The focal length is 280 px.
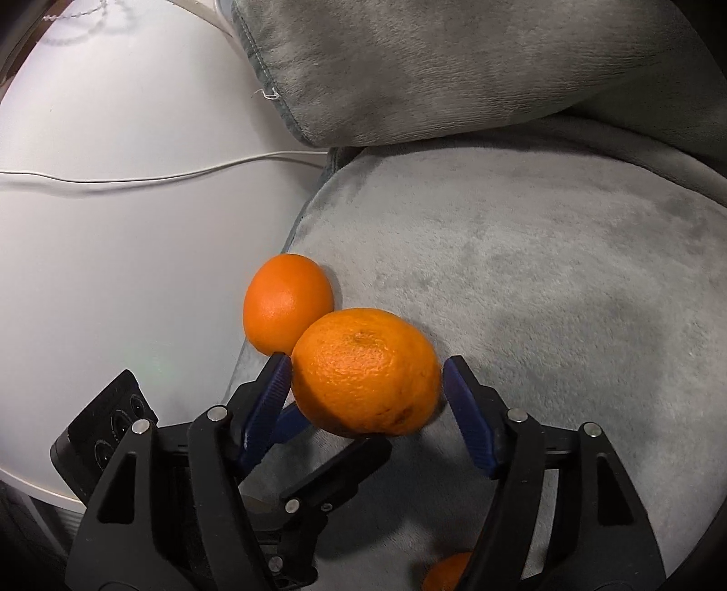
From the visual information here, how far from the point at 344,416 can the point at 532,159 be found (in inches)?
6.57

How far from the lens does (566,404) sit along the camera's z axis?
90 mm

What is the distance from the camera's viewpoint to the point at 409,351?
102mm

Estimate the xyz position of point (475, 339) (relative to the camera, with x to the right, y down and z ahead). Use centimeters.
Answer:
(5.4, 2.6, 12.9)

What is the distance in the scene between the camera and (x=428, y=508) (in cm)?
10.8

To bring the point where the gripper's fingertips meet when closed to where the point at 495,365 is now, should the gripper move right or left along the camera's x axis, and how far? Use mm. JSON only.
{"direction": "right", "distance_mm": 60}

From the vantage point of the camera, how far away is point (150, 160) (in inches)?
6.43

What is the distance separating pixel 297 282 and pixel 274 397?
0.314ft

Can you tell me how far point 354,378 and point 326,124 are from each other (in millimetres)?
178

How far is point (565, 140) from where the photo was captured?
0.118 meters

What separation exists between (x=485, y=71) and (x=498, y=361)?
5.60 inches

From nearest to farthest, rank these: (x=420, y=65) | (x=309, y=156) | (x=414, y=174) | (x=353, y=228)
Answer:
(x=420, y=65) → (x=414, y=174) → (x=353, y=228) → (x=309, y=156)

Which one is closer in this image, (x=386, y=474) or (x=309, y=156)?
(x=386, y=474)

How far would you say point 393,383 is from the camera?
0.314ft

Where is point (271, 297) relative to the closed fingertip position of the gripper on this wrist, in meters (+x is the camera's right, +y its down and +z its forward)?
(-0.060, -0.030, 0.038)

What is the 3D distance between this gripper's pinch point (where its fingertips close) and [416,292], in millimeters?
53

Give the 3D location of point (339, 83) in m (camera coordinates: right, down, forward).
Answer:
(-0.018, -0.137, 0.152)

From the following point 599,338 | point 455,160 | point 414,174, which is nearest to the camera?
point 599,338

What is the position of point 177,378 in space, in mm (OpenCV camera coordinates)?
(-191, 93, 227)

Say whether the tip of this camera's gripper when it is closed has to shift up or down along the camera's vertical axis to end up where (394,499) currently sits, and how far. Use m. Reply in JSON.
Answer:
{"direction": "down", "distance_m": 0.079}

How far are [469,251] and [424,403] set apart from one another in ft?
0.279

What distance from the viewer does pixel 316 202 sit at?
0.251m

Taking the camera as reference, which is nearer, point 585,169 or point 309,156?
point 585,169

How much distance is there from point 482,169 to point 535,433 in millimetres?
150

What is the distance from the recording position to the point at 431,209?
17.0cm

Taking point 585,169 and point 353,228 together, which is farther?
point 353,228

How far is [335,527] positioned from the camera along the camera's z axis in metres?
0.131
